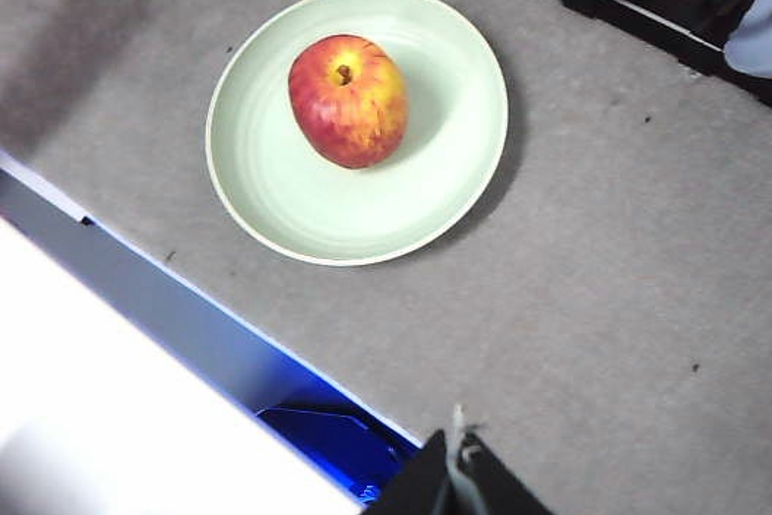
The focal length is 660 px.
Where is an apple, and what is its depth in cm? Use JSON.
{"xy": [348, 98], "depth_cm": 38.2}
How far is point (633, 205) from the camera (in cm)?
42.1
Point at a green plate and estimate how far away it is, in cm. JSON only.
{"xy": [429, 161], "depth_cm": 43.7}
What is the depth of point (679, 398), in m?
0.390
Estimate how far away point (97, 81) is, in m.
0.485
